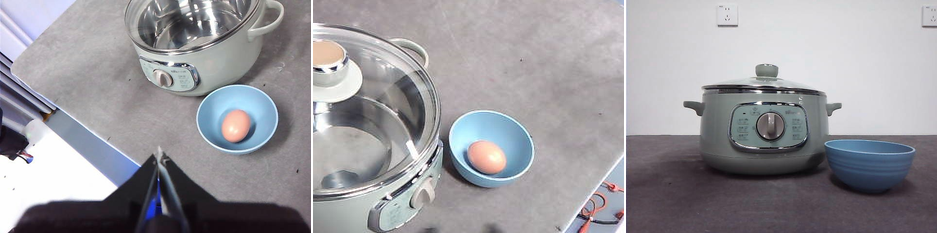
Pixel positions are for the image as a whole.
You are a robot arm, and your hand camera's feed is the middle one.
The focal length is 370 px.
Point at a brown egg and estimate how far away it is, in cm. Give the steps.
Position in the image: (487, 156)
Endpoints: (475, 142), (498, 173)
Apparent size = sqrt((498 - 475)**2 + (173 - 142)**2) = 39 px
Physical size ~ 5.4 cm
Depth = focal length * physical size / apparent size = 370 * 5.4 / 39 = 51.2 cm
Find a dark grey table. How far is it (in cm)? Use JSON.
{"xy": [536, 39], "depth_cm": 74.0}
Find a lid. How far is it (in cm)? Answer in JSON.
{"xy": [315, 119], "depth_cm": 47.2}
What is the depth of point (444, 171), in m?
0.53
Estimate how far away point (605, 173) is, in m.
0.57
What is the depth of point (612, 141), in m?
0.61
